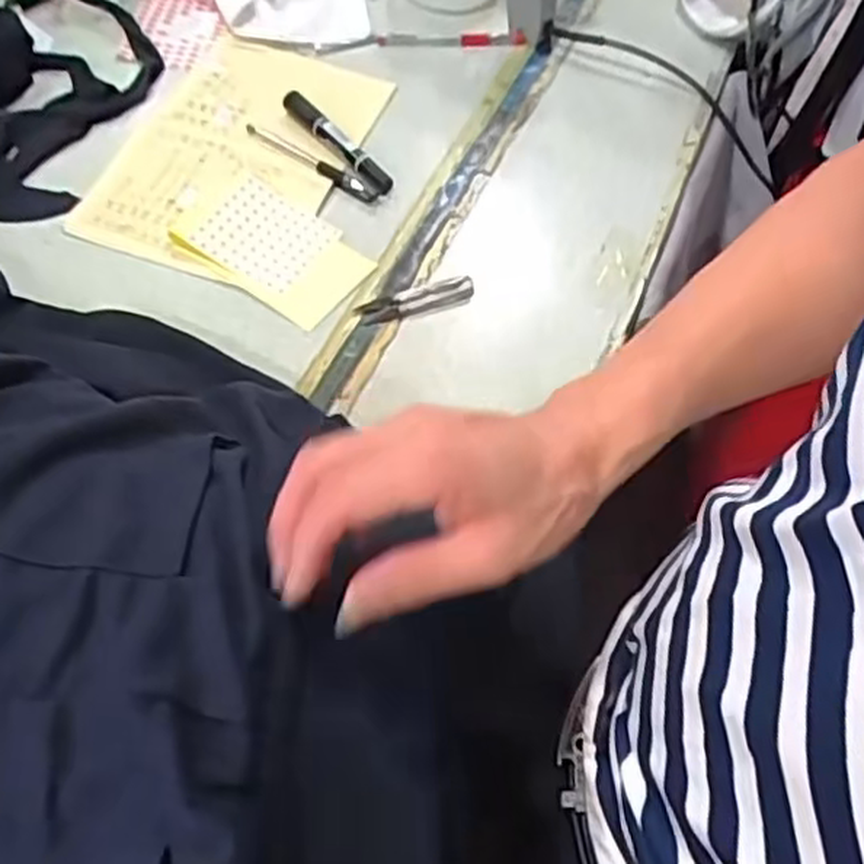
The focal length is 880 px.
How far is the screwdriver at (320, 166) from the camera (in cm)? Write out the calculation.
Edges: (246, 124), (378, 199)
True size parallel to the image plane ~ 13.5 cm
Size in pixels = sqrt((378 - 246)**2 + (199 - 124)**2) = 152 px
Depth = focal length * true size / size in pixels = 880 * 13.5 / 152 = 78.2 cm
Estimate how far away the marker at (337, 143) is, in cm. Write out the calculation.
Edges: (284, 95), (390, 190)
True size parallel to the image plane ~ 12.7 cm
Size in pixels = sqrt((390 - 284)**2 + (190 - 95)**2) = 142 px
Depth = focal length * true size / size in pixels = 880 * 12.7 / 142 = 78.7 cm
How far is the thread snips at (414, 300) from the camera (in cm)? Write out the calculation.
Edges: (357, 315), (474, 285)
True size parallel to the image plane ~ 9.7 cm
Size in pixels = sqrt((474 - 357)**2 + (315 - 285)**2) = 121 px
Depth = focal length * true size / size in pixels = 880 * 9.7 / 121 = 70.5 cm
